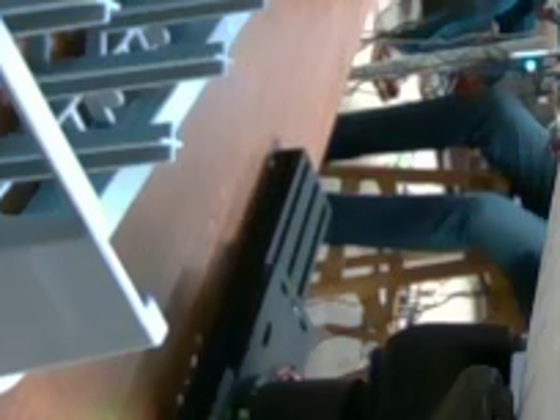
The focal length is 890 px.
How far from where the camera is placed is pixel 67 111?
39.3cm

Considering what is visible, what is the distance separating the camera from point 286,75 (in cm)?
65.5

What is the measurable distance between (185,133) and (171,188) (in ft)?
0.115

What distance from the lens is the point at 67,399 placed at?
422mm

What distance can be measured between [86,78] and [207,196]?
166 mm

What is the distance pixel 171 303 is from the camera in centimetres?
49.4

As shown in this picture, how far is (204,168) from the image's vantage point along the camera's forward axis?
1.766 ft

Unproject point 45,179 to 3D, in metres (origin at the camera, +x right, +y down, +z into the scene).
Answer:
(-0.067, -0.010, 0.293)

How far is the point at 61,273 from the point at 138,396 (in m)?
0.201

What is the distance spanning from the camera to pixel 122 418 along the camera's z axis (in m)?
0.454

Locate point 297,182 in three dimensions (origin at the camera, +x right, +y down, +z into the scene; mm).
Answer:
(14, -18, 605)

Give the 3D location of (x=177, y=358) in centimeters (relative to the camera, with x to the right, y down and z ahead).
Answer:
(-4.8, 7.5, 49.9)

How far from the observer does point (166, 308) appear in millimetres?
491

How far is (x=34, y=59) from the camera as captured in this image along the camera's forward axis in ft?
1.258

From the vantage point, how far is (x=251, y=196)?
0.590 m

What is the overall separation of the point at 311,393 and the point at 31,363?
0.187 m
